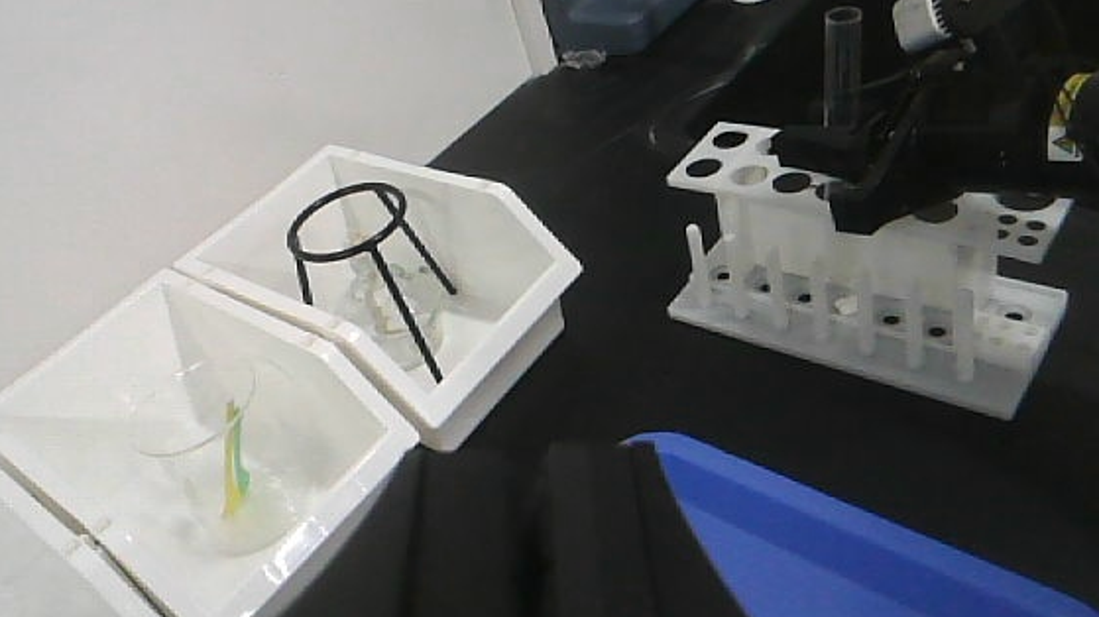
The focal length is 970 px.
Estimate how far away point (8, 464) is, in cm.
55.6
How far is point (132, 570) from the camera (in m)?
0.477
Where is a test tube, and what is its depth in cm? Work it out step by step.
Position in the image: (844, 22)
Opposite edges: (843, 6), (843, 126)
Span in the image = 126 − 6 = 120 px
True span ≈ 6.2 cm
Distance from the camera = focal length × true span / span in the image = 970 × 6.2 / 120 = 50.1 cm
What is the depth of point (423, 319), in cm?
66.3
